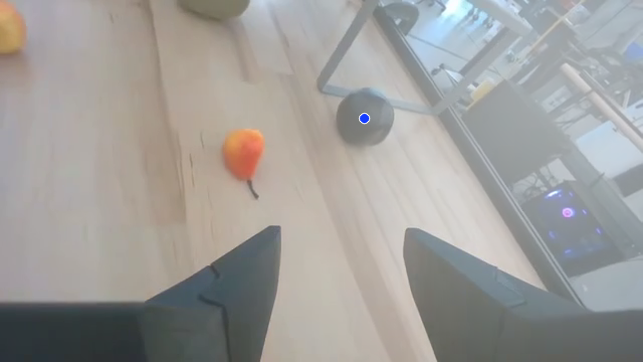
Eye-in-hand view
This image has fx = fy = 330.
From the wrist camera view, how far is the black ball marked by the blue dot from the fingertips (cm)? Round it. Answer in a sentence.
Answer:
From the end effector fingertips to the black ball marked by the blue dot it is 22 centimeters.
